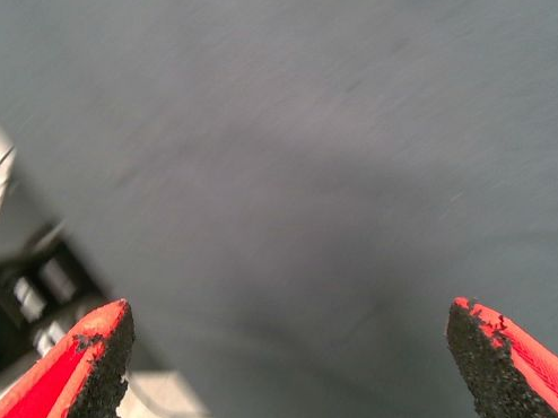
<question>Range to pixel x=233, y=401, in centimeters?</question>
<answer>21.4 centimeters</answer>
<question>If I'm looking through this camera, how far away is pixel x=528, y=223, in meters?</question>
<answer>0.180 meters</answer>
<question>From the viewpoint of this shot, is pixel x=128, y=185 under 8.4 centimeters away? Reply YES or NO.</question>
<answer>NO</answer>
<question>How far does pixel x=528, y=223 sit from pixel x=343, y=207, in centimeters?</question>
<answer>7.3 centimeters</answer>
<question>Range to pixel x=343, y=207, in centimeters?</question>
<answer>19.0 centimeters</answer>
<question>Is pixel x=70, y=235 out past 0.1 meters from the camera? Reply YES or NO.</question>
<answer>YES</answer>
